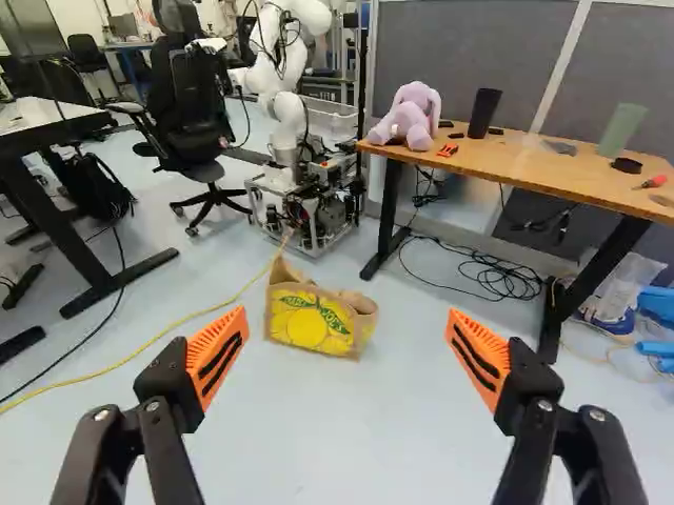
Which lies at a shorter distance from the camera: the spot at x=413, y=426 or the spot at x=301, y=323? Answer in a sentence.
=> Looking at the spot at x=413, y=426 and the spot at x=301, y=323, the camera sits closer to the spot at x=413, y=426.
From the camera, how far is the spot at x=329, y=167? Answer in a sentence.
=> Looking through the camera, the spot at x=329, y=167 is about 127.5 centimetres away.
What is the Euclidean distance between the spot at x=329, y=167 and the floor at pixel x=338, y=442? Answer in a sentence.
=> The distance from the spot at x=329, y=167 to the floor at pixel x=338, y=442 is 116.6 centimetres.
